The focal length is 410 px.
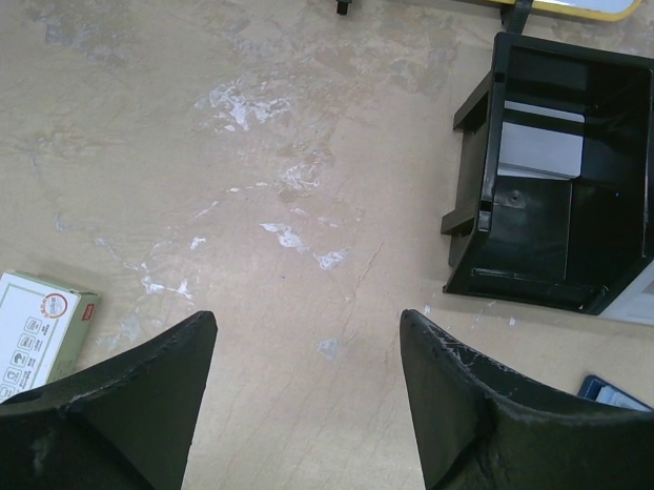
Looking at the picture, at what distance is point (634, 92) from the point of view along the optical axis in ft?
0.950

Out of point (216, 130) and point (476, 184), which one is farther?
point (216, 130)

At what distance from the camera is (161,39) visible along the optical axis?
0.347 meters

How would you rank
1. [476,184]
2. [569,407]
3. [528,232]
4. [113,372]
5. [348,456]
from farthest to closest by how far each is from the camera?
1. [528,232]
2. [348,456]
3. [476,184]
4. [113,372]
5. [569,407]

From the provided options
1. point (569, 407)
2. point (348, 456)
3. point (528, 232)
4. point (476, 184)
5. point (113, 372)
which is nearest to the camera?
point (569, 407)

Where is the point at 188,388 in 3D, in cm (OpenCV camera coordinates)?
(-3.9, 4.1, 11.6)

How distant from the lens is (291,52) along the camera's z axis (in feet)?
1.149

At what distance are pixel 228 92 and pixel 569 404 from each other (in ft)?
1.117

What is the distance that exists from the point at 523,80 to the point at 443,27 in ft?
0.305

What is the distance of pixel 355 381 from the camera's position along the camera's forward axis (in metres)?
0.319

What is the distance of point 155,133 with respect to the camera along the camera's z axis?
33.6 cm

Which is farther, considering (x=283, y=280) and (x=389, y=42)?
(x=389, y=42)

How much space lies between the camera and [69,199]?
32.7 cm

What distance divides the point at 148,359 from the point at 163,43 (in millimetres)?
334

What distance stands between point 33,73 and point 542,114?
424 mm

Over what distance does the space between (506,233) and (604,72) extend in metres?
0.134

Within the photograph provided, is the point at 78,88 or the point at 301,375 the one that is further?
the point at 78,88

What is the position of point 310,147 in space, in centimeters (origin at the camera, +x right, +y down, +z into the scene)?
(-1.3, -8.0, 34.0)

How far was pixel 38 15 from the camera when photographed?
1.132 ft

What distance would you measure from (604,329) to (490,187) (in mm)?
179

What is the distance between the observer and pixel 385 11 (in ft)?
1.176

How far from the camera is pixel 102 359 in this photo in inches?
12.29

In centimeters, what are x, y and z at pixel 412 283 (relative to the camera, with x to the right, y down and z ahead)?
(6.9, 3.1, 33.0)
